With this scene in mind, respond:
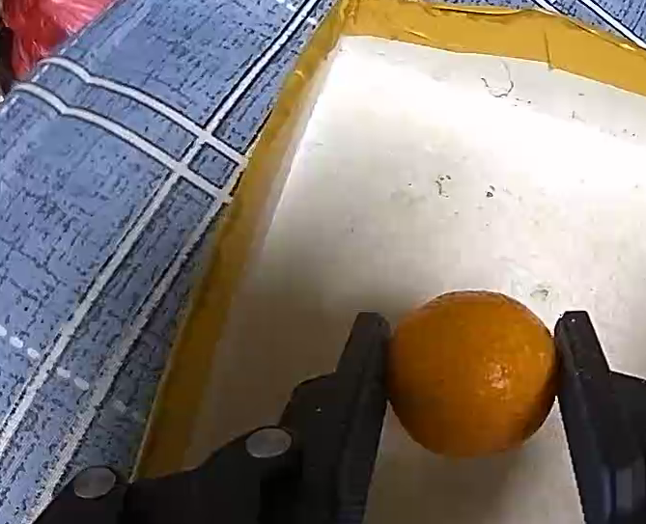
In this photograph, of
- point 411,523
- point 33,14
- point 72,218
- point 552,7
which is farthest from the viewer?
point 33,14

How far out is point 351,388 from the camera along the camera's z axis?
0.100 meters

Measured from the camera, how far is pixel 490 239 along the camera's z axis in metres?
0.185

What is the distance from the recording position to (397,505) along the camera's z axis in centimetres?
14.4

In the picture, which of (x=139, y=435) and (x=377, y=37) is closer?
(x=139, y=435)

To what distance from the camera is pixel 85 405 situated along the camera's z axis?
14.2 centimetres

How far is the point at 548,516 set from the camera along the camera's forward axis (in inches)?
5.69

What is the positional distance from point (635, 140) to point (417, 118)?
88mm

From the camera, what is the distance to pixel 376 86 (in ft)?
0.679

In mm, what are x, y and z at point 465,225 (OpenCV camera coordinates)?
(46, -12, 187)

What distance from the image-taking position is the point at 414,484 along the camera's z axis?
14.7 cm

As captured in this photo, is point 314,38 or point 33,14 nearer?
point 314,38

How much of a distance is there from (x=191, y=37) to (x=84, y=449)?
0.141 m

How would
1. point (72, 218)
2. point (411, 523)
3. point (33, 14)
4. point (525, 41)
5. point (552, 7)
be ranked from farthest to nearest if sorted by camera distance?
point (33, 14) → point (552, 7) → point (525, 41) → point (72, 218) → point (411, 523)

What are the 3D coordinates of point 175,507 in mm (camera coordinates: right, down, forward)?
(-23, 36, 81)

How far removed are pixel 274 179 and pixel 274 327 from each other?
0.042 m

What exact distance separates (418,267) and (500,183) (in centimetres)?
4.6

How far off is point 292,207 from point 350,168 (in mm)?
25

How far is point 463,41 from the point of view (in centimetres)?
19.5

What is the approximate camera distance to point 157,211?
0.171 m

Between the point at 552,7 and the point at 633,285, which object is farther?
the point at 552,7

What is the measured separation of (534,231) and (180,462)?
0.434 ft

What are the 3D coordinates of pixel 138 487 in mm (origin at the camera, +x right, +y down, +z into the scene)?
(-30, 35, 85)
